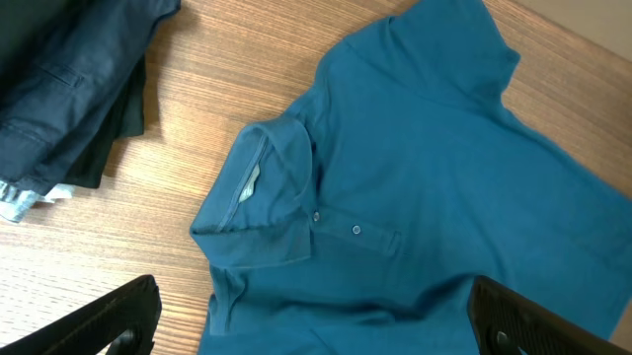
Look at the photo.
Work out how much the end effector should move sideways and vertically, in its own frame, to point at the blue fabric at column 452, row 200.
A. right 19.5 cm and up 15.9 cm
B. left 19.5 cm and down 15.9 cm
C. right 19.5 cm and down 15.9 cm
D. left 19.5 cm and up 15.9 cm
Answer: C
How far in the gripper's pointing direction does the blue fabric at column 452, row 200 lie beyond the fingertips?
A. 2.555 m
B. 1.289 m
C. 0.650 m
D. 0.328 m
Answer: D
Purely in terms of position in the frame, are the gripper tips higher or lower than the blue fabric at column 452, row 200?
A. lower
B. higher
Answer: A
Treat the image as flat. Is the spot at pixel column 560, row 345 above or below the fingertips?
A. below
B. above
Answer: A
